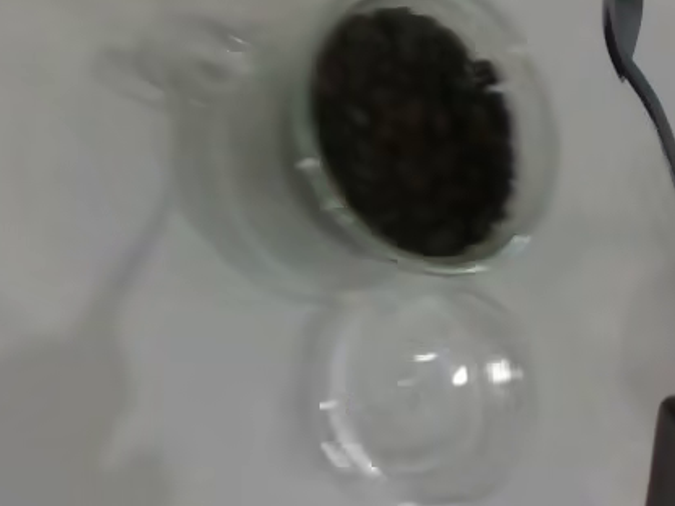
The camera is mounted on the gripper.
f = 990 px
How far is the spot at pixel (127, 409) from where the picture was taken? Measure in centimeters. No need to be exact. 32 cm
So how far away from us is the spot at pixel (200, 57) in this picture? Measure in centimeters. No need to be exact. 34 cm
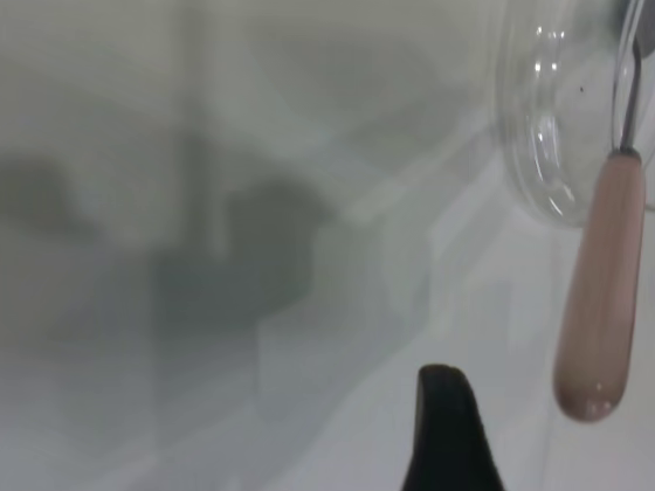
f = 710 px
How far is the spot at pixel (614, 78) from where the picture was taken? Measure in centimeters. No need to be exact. 21 cm
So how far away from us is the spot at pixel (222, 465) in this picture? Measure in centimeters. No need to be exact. 14 cm
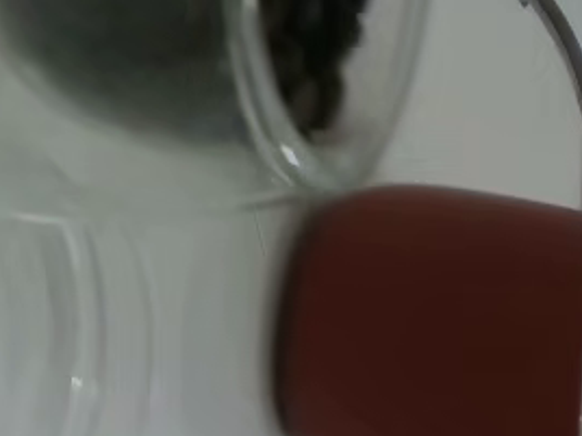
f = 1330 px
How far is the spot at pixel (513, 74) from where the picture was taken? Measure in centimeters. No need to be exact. 67 cm
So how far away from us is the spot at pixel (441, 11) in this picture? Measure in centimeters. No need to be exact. 54 cm
